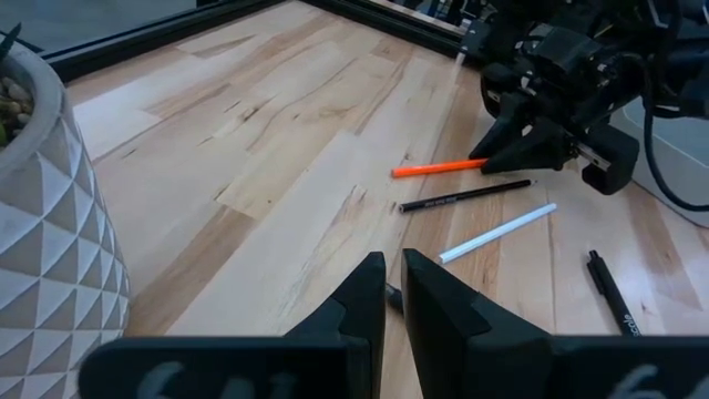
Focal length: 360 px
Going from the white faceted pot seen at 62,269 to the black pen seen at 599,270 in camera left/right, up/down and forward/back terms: 29.7 cm to the right, 3.4 cm down and 17.8 cm forward.
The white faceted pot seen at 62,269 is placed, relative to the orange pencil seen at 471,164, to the left in this shot.
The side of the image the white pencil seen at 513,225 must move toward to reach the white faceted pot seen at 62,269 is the left.
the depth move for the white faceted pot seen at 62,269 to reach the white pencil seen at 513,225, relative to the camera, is farther
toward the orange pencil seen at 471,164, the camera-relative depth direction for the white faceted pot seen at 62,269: farther
